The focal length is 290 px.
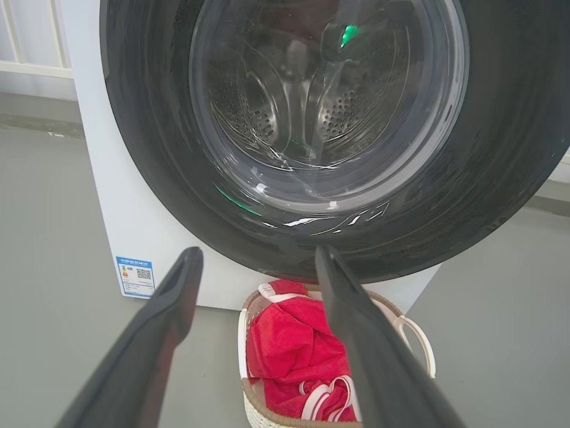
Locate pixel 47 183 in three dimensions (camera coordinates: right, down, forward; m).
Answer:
(-0.691, -0.089, 0.766)

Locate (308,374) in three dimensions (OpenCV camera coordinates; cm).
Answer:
(3.8, 26.4, 46.4)

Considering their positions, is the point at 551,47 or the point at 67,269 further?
the point at 67,269

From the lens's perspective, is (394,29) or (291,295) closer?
(394,29)

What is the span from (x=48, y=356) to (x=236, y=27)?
1.945 ft

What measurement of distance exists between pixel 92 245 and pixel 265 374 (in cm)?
50.6

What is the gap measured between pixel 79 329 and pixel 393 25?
68.9cm

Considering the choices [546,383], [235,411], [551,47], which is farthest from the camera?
[546,383]

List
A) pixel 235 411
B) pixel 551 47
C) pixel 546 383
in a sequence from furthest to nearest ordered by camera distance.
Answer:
pixel 546 383 → pixel 235 411 → pixel 551 47

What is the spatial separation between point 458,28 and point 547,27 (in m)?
0.085

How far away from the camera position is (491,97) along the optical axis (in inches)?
14.51

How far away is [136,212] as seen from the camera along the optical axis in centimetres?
42.7

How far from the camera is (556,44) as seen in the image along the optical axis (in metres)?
0.314

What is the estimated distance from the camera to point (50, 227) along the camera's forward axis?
651 millimetres

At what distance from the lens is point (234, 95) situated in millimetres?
416

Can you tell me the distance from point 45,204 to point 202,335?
0.570 meters

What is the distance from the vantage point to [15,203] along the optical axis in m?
0.673

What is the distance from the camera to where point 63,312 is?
499 millimetres

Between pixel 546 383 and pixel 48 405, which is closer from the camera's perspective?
pixel 48 405

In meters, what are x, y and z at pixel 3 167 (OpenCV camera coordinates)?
(-0.836, -0.140, 0.763)

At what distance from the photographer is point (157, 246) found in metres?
0.468

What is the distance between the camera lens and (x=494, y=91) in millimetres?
365

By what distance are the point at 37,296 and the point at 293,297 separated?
0.501m
